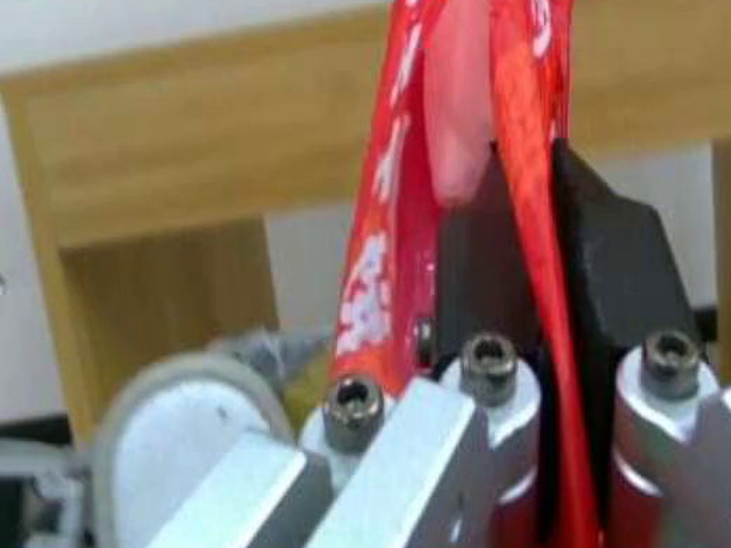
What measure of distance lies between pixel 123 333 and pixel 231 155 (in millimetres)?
157

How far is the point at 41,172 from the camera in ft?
1.516

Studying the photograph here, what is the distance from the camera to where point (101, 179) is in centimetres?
45.7

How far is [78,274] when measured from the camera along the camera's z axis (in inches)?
19.28

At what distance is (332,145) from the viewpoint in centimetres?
44.3

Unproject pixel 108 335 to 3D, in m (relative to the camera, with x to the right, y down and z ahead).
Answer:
(-0.178, 0.030, 0.523)

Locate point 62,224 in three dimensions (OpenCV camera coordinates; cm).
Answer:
(-18.9, -2.6, 46.7)

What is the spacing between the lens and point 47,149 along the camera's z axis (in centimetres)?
45.9

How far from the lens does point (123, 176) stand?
17.91 inches

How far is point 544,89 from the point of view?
0.416ft

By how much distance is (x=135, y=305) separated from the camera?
22.05 inches

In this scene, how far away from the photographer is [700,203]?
3.194 feet

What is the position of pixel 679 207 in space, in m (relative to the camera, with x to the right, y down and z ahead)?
(0.482, -0.075, 0.981)
